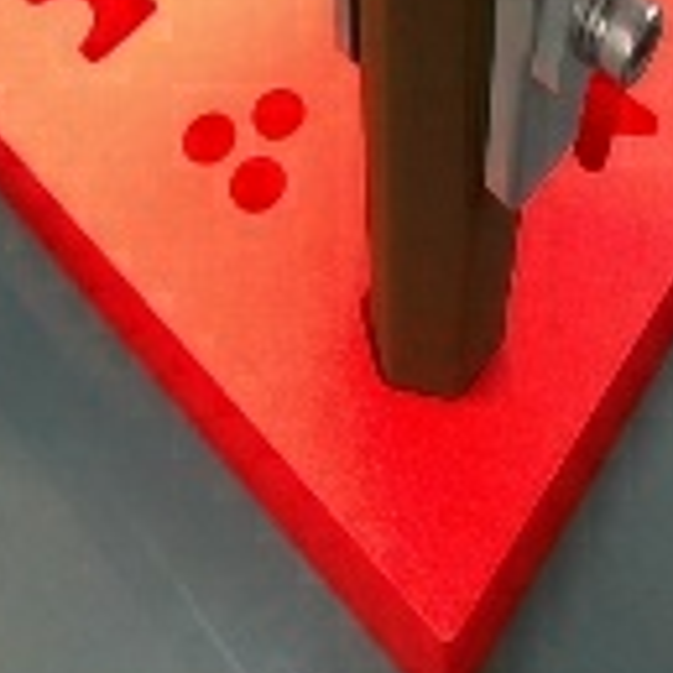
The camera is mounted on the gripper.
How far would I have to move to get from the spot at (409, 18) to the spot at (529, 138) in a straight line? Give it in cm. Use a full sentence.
distance from the spot at (409, 18) to the spot at (529, 138) is roughly 2.6 cm

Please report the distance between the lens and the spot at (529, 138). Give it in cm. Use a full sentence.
The spot at (529, 138) appears at a camera distance of 13.7 cm.

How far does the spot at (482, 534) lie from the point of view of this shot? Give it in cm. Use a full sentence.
The camera is separated from the spot at (482, 534) by 17.7 cm.

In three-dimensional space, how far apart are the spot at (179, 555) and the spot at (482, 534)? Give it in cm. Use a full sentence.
In the real scene, the spot at (179, 555) and the spot at (482, 534) are separated by 9.4 cm, point to point.

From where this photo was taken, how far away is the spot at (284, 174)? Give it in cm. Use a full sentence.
In this image, the depth of the spot at (284, 174) is roughly 22.1 cm.

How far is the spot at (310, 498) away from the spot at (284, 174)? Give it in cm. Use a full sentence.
The vector from the spot at (310, 498) to the spot at (284, 174) has a length of 6.9 cm.

